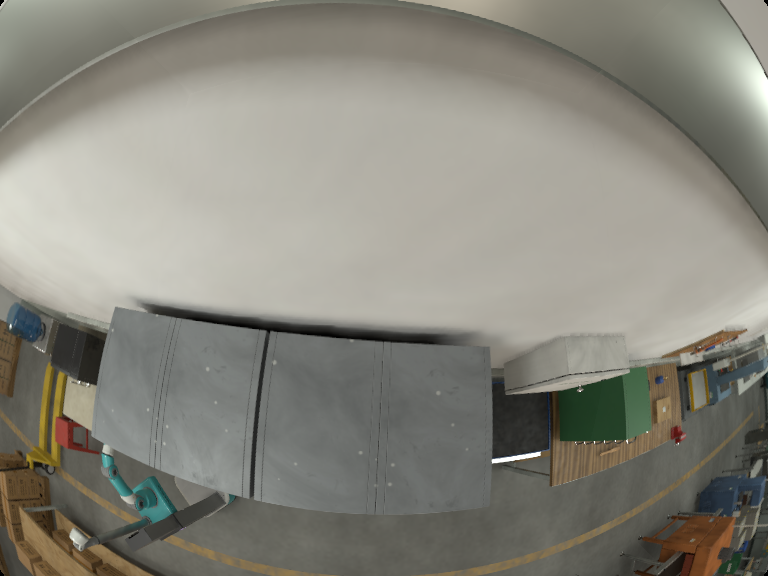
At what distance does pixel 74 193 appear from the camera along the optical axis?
0.876 ft

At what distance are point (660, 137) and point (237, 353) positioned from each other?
91.1 cm

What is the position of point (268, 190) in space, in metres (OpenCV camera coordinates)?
(-0.142, -0.119, 0.319)

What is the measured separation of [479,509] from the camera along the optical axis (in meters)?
1.957

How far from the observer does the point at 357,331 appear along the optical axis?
2.741 feet

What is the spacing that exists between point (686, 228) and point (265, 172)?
2.147 feet

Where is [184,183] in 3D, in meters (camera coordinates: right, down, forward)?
(-0.261, -0.137, 0.295)

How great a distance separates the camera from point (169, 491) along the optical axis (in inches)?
65.79

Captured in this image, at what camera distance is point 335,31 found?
0.153 m

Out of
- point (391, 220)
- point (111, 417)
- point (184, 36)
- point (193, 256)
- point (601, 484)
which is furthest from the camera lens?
point (601, 484)

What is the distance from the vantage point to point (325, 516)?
1842 mm

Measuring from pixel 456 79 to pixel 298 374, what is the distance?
0.677 metres

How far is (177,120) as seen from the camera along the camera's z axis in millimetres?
209

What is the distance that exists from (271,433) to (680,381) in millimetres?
4105

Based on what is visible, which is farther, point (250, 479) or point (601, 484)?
point (601, 484)

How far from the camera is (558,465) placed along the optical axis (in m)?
1.469

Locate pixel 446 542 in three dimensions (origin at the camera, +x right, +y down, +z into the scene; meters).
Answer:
(0.555, 2.261, 1.801)

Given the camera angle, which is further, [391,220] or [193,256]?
[193,256]

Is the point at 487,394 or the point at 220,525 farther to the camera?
the point at 220,525

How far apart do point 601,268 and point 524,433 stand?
4.600ft

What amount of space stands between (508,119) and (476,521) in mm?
2918

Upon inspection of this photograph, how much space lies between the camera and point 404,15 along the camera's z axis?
0.460 feet

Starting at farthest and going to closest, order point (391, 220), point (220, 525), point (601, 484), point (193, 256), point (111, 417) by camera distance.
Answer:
point (601, 484)
point (220, 525)
point (111, 417)
point (193, 256)
point (391, 220)
